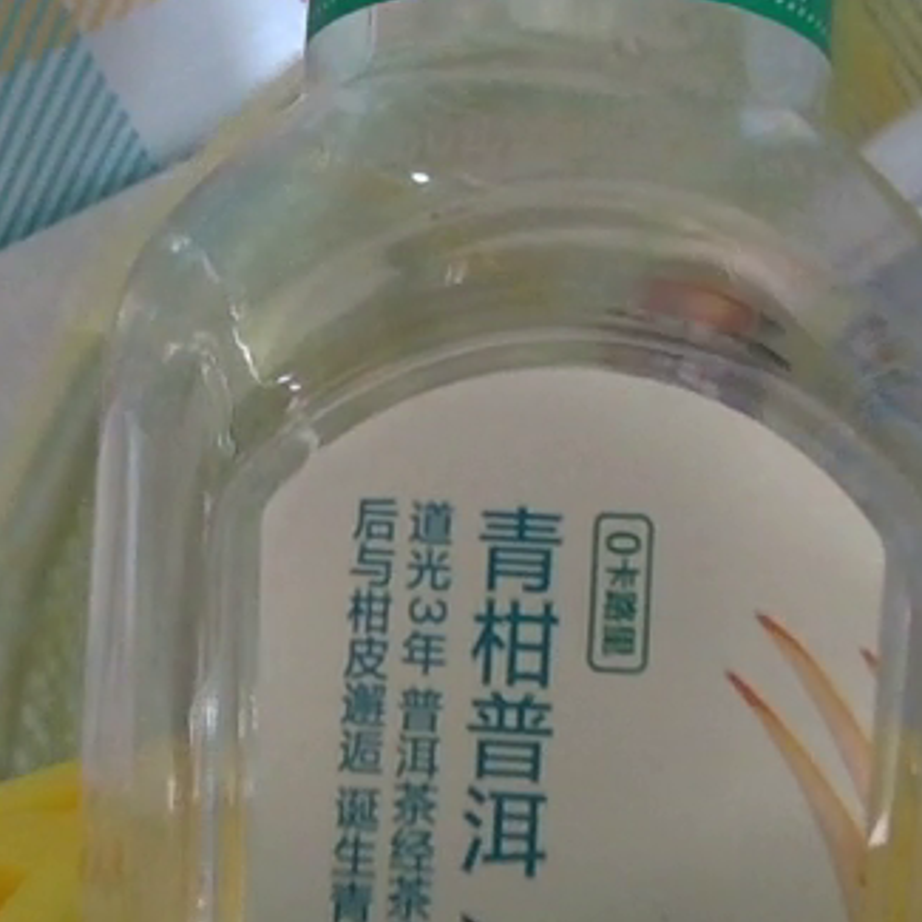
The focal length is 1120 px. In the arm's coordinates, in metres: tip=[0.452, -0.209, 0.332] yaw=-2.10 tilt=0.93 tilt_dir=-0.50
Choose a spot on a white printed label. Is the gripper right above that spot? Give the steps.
White printed label: pixel (574, 605)
Going straight down, the gripper lands at: (506, 791)
Error right in the picture ≈ 0.005 m
Error up in the picture ≈ 0.005 m
Picture right, in the arm's axes = (cos(yaw), sin(yaw)) = (cos(-2.10), sin(-2.10)) = (-0.505, -0.863)
Picture up, in the arm's axes = (-sin(yaw), cos(yaw)) = (0.863, -0.505)
Move = error right × picture right + error up × picture up = 0.005 × (-0.505, -0.863) + 0.005 × (0.863, -0.505) = (0.002, -0.007) m
Target = tip + move = (0.452, -0.209) + (0.002, -0.007) = (0.454, -0.216) m
Length of the move = √(0.002² + (-0.007)²) = 0.007 m
Lined up (within 0.02 m)? 0.007 < 0.02, so yes
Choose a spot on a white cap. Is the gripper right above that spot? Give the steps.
White cap: pixel (920, 154)
Going straight down, the gripper lands at: (506, 791)
Error right in the picture ≈ 0.072 m
Error up in the picture ≈ 0.111 m
Picture right, in the arm's axes = (cos(yaw), sin(yaw)) = (cos(-2.10), sin(-2.10)) = (-0.505, -0.863)
Picture up, in the arm's axes = (-sin(yaw), cos(yaw)) = (0.863, -0.505)
Move = error right × picture right + error up × picture up = 0.072 × (-0.505, -0.863) + 0.111 × (0.863, -0.505) = (0.059, -0.118) m
Target = tip + move = (0.452, -0.209) + (0.059, -0.118) = (0.511, -0.327) m
Length of the move = √(0.059² + (-0.118)²) = 0.132 m
Lined up (within 0.02 m)? 0.132 ≥ 0.02, so no
